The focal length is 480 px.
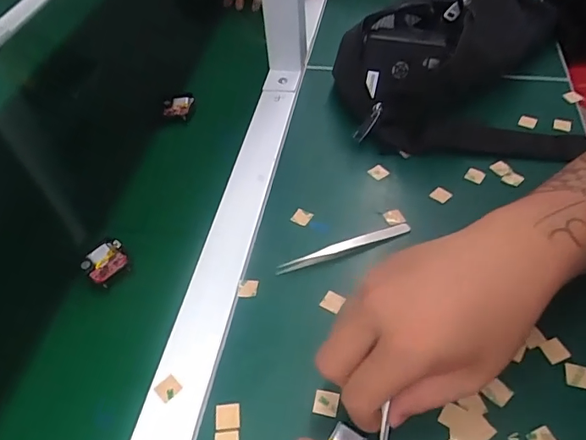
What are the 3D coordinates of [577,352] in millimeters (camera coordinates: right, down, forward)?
(197, 92, 333)

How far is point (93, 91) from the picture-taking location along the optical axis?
137.6 centimetres

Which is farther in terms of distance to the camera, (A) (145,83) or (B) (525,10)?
(A) (145,83)

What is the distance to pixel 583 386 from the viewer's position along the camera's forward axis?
1.040ft

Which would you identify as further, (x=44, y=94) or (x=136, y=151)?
(x=136, y=151)

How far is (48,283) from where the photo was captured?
3.323 feet

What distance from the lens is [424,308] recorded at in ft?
0.800

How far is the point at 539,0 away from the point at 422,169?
0.292m

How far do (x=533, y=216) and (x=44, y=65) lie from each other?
1369mm

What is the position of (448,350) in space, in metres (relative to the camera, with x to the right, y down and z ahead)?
(0.077, 0.065, 0.239)

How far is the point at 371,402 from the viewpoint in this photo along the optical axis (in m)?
0.247

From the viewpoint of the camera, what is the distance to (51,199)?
0.911 meters

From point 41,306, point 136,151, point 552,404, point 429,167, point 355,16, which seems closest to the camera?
point 552,404

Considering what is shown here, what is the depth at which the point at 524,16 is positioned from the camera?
572 millimetres

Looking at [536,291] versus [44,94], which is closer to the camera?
[536,291]

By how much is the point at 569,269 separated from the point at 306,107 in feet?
1.163

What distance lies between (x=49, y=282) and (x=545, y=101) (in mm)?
964

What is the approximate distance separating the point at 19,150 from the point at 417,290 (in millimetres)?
800

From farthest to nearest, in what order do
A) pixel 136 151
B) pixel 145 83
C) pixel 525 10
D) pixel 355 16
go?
pixel 136 151 > pixel 145 83 > pixel 355 16 > pixel 525 10

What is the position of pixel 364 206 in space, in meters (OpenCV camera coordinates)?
(0.066, -0.013, 0.441)

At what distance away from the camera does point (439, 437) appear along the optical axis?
0.300 meters

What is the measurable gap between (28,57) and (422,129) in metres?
1.194

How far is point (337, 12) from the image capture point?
2.501 feet
